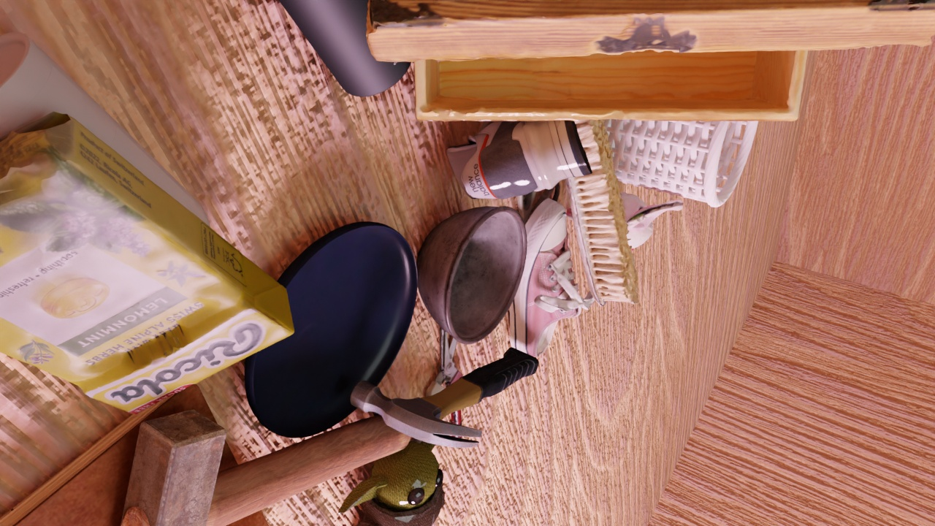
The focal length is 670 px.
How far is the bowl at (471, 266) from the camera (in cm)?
69.0
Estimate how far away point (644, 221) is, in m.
0.958
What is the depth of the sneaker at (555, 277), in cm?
86.1
